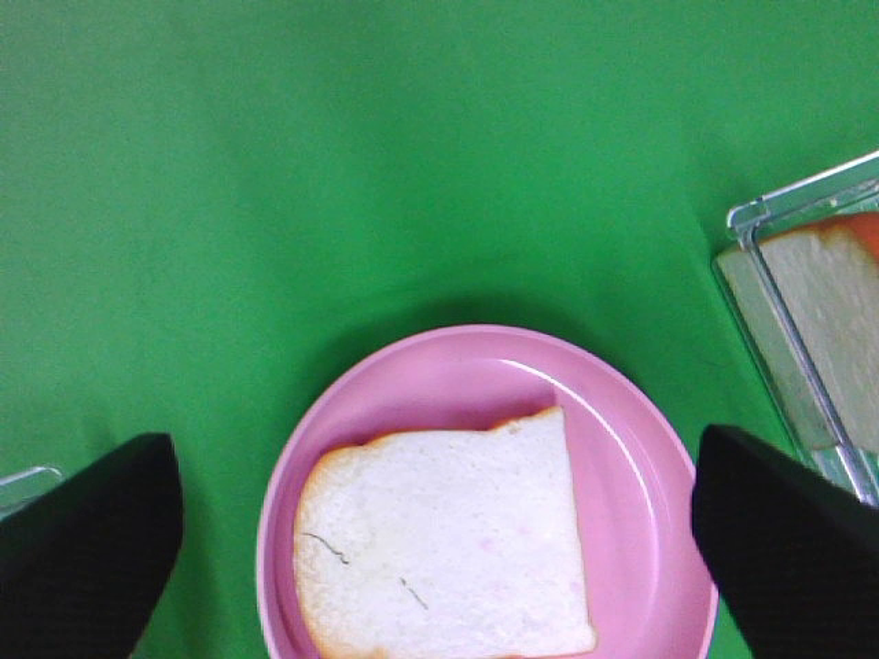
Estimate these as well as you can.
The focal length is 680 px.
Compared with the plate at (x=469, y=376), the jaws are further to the left in the image.
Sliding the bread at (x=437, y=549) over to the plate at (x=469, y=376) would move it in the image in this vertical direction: up.
